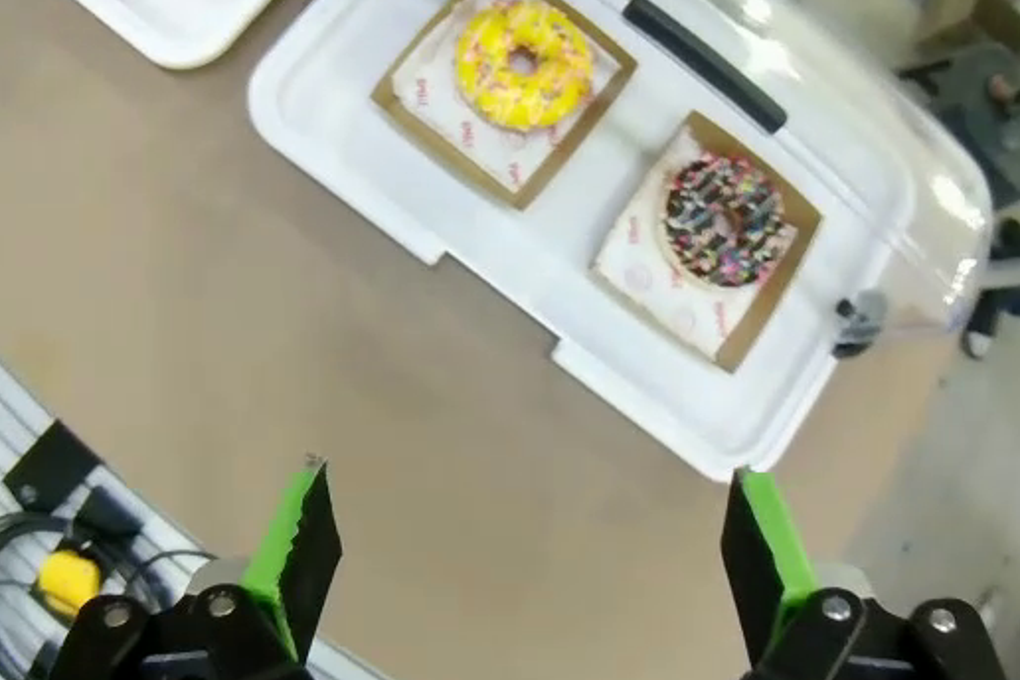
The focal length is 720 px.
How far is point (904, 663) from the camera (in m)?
0.080
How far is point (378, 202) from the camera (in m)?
0.469
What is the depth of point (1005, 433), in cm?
141.9
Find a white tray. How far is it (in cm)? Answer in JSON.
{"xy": [720, 420], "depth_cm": 50.4}
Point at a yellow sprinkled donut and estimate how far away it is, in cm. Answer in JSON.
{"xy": [522, 58], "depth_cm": 49.8}
